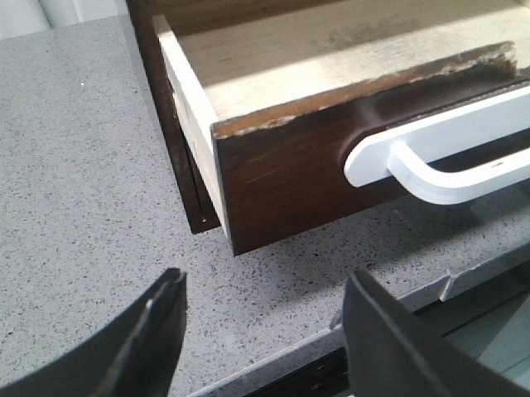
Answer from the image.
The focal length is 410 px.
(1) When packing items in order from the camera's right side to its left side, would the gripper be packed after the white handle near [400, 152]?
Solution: yes
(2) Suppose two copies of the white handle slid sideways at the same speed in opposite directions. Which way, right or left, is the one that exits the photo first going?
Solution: right
